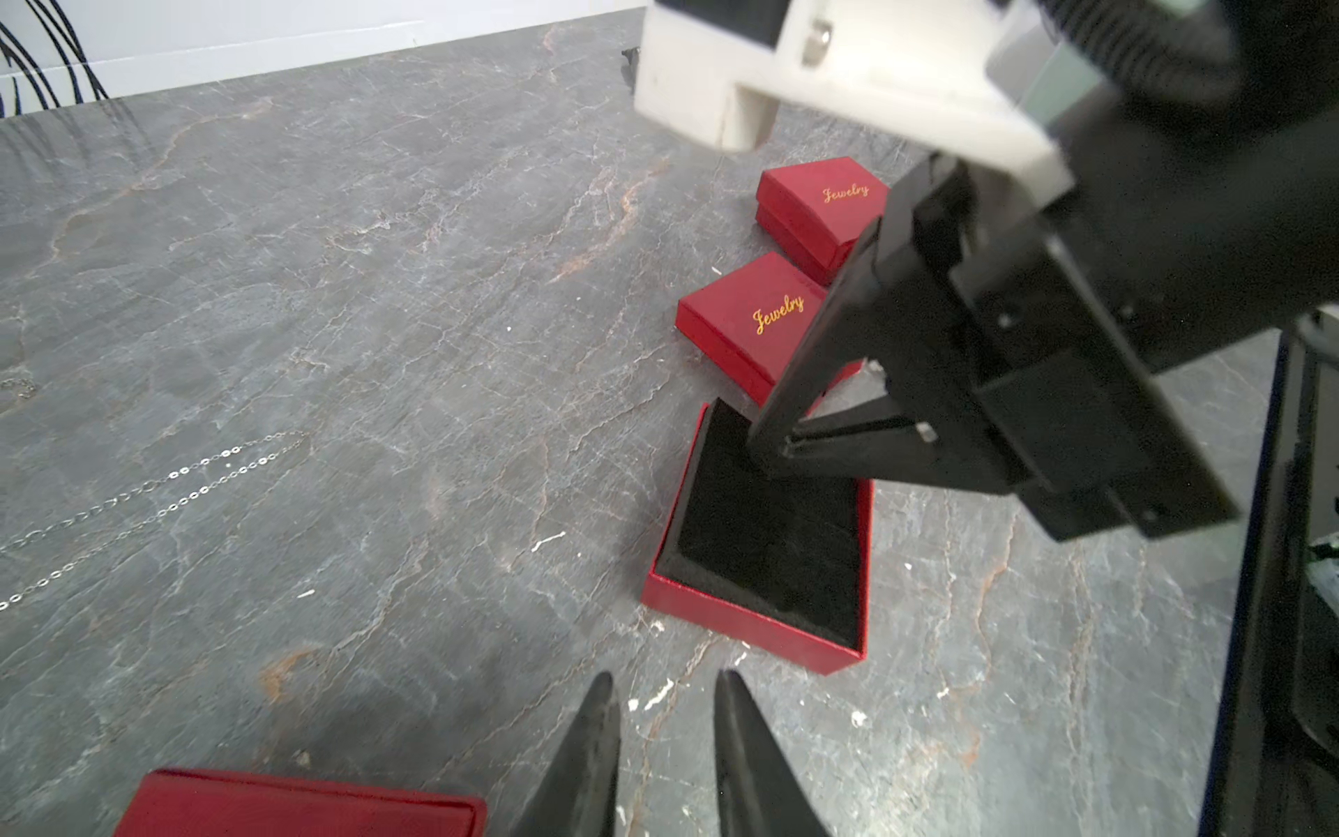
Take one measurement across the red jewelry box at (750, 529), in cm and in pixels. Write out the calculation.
True size ≈ 7.7 cm
Endpoints: (675, 500), (868, 574)
Size in the image = √((868 − 675)² + (574 − 500)²) = 207 px
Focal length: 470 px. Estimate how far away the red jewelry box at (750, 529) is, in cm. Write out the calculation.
Distance = focal length × true size / size in the image = 470 × 7.7 / 207 = 17.5 cm
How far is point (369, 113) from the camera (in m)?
0.371
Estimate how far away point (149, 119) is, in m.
0.329
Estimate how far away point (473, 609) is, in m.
0.185
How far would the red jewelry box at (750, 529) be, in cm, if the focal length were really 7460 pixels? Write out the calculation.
Distance = focal length × true size / size in the image = 7460 × 7.7 / 207 = 277.5 cm
